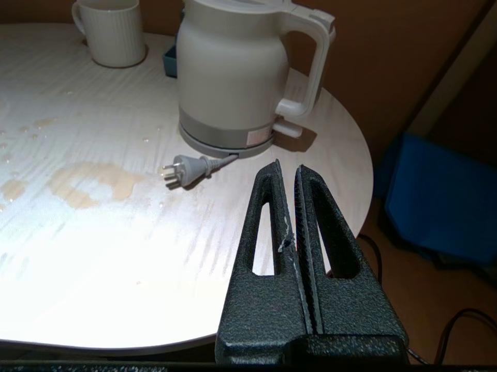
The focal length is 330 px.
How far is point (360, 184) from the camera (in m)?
0.43
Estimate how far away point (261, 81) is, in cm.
37.0
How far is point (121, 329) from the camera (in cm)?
28.5
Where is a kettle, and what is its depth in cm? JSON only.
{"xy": [238, 77], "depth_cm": 36.1}
